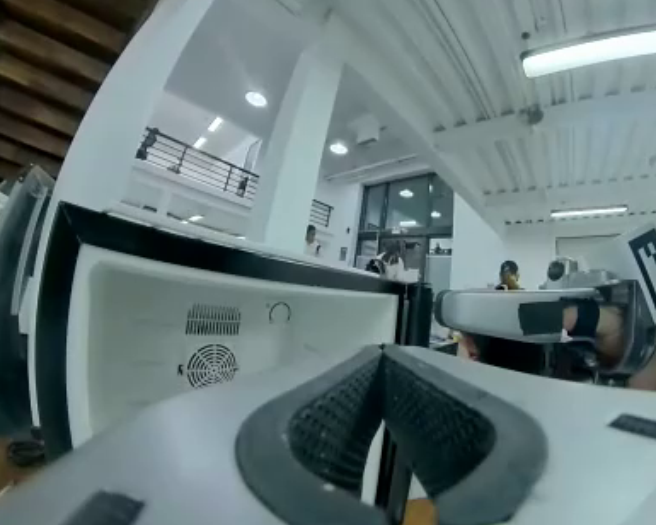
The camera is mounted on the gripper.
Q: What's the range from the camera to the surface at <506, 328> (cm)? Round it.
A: 13 centimeters
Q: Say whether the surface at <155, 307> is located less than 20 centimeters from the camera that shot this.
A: no
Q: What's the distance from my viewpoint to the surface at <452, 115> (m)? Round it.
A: 2.05 meters
